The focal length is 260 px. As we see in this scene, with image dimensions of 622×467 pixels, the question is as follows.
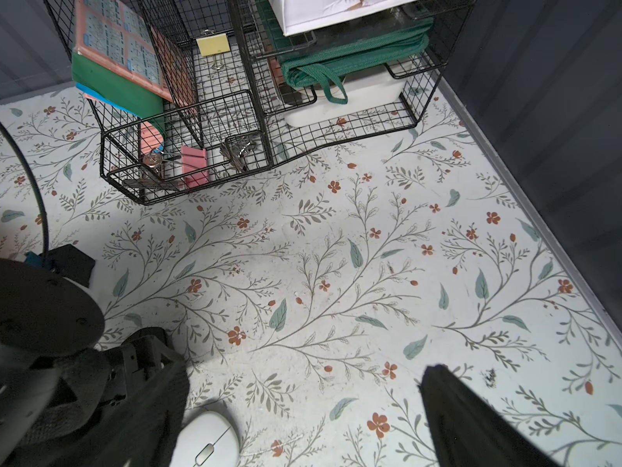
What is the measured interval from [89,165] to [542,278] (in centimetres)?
62.1

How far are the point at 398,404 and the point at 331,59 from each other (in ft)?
1.132

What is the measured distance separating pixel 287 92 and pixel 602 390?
44.9 centimetres

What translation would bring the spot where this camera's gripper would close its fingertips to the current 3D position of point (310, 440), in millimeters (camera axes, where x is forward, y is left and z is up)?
(160, 0, -137)

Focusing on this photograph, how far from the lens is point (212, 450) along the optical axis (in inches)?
9.31

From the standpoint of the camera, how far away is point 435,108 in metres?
0.402

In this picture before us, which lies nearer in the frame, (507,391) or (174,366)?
(174,366)

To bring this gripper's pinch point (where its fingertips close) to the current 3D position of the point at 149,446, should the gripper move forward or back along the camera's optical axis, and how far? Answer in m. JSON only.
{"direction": "back", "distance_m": 0.019}

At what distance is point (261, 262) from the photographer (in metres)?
0.323

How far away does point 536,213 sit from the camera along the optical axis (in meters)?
0.384

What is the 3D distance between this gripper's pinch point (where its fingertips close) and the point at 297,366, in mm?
202

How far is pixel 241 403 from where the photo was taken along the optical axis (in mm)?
269

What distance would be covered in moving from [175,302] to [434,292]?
302 millimetres

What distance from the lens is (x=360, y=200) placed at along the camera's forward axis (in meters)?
0.349

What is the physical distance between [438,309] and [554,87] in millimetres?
290

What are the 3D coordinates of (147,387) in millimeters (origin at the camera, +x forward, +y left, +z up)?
(80, 50, -44)

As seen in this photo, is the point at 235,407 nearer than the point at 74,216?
Yes

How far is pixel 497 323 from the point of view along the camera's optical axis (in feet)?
0.945

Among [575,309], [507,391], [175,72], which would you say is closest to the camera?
[507,391]

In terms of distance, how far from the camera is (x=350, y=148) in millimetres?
381

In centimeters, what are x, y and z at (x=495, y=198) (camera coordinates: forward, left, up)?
(34.3, -24.0, 4.3)

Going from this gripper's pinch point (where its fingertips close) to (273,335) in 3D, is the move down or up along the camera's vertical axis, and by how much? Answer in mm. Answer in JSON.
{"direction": "down", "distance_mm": 56}

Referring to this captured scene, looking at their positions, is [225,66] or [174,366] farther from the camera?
[225,66]

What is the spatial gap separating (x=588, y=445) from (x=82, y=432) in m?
0.408

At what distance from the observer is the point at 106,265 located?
1.080 feet

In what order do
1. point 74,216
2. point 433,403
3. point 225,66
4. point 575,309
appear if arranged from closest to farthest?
point 433,403
point 575,309
point 74,216
point 225,66

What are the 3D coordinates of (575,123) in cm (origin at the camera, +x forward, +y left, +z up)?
(30.9, -31.1, 12.0)
